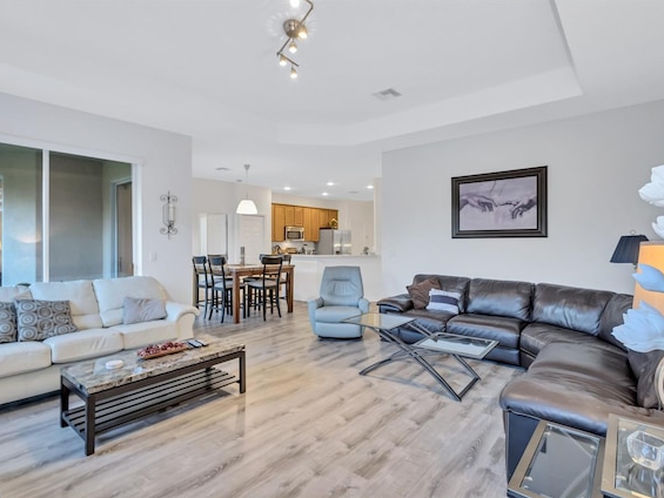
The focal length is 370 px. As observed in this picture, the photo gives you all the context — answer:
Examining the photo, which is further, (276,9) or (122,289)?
(122,289)

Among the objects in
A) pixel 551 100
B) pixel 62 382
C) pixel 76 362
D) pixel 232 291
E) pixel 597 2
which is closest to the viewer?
pixel 597 2

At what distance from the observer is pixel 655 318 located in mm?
786

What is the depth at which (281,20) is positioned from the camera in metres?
2.82

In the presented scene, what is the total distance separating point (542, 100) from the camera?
3.72 m

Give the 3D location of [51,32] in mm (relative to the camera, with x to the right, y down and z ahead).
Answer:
(-2253, -1741, 2988)

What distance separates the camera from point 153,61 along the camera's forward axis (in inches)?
136

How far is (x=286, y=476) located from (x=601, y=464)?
1.50 m

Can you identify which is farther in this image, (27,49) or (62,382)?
(27,49)

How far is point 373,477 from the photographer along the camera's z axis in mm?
2023

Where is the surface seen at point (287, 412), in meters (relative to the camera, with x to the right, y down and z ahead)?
(-0.33, 1.23, 2.76)

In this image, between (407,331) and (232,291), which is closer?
(407,331)

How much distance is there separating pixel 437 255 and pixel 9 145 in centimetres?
503

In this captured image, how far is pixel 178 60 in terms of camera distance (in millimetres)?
3419

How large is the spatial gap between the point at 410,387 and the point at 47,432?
271cm

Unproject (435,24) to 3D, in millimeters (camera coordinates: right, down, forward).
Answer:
(800, -1738, 2839)

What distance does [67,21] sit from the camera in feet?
9.31

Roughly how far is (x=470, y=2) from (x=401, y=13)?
0.48 meters

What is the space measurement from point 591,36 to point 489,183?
2.30 metres

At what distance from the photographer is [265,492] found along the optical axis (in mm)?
1910

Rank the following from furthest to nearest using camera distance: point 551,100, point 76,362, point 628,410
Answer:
point 551,100, point 76,362, point 628,410

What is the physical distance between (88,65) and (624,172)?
541 centimetres

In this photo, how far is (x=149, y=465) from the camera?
7.02 feet
